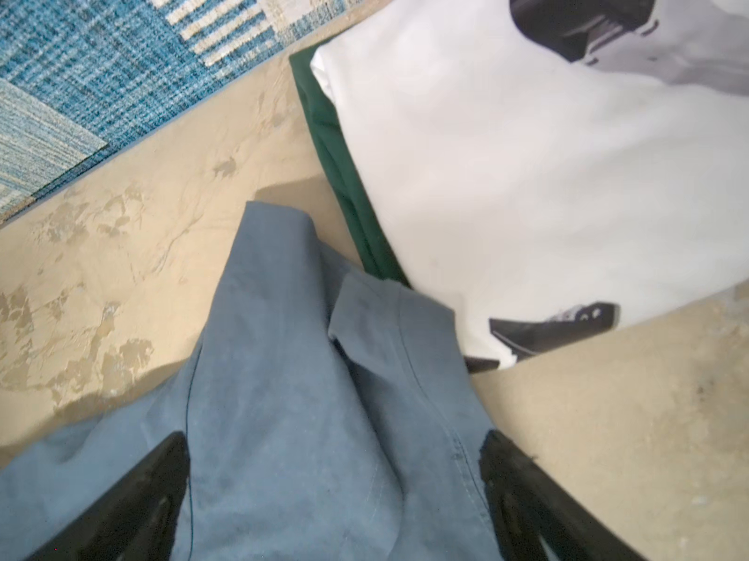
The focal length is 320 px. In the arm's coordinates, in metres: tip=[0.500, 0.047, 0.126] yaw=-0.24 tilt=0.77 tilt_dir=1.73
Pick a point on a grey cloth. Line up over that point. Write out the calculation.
Grey cloth: at (321, 402)
Where the gripper would land: (391, 407)
Error right in the picture ≈ -0.033 m
Error up in the picture ≈ 0.004 m
Picture right, in the arm's axes = (cos(yaw), sin(yaw)) = (cos(-0.24), sin(-0.24)) = (0.971, -0.238)
Picture up, in the arm's axes = (-sin(yaw), cos(yaw)) = (0.238, 0.971)
Move = error right × picture right + error up × picture up = -0.033 × (0.971, -0.238) + 0.004 × (0.238, 0.971) = (-0.031, 0.012) m
Goal = tip + move = (0.500, 0.047) + (-0.031, 0.012) = (0.469, 0.059) m
Length of the move = √((-0.031)² + 0.012²) = 0.033 m
Already lined up (within 0.02 m)? 0.033 ≥ 0.02, so no
